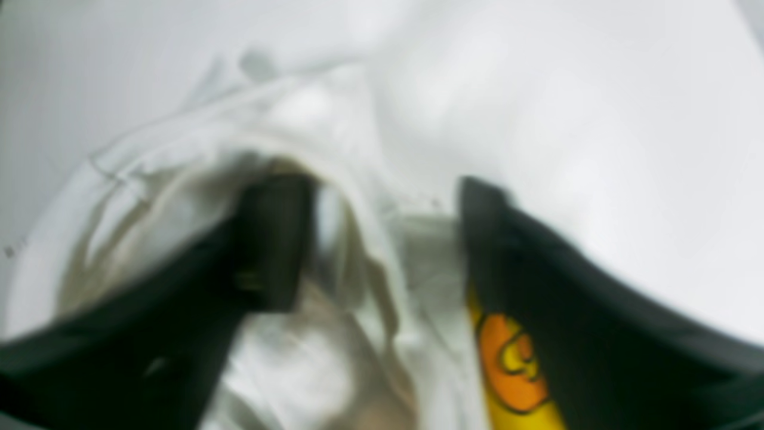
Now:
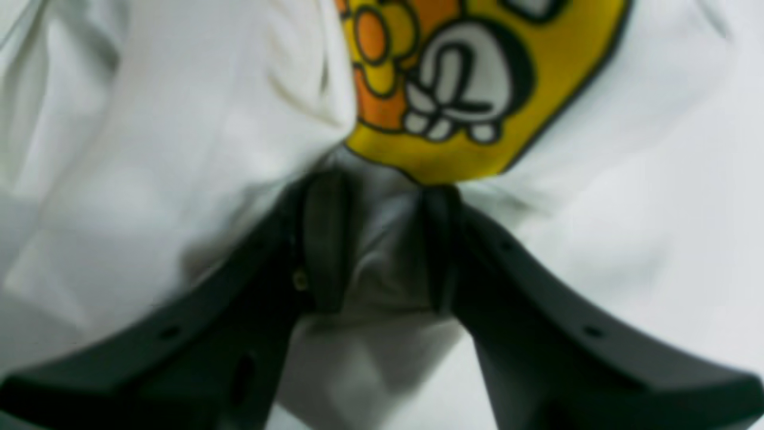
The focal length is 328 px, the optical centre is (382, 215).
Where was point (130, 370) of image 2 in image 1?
on the gripper
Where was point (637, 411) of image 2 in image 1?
on the gripper
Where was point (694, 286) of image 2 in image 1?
out of view
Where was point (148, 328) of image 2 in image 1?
on the gripper
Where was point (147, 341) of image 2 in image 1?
on the gripper
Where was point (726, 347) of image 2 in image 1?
out of view
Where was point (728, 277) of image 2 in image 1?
out of view
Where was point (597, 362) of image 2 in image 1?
on the gripper
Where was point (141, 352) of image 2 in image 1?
on the gripper
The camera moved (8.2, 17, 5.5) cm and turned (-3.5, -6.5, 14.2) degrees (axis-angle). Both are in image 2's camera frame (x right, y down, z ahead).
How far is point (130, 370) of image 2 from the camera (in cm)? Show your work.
In image 1: it moves with the camera, so can't triangulate
Depth ≈ 4.6 cm
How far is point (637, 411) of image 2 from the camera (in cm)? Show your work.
In image 1: it moves with the camera, so can't triangulate
Depth ≈ 3.9 cm
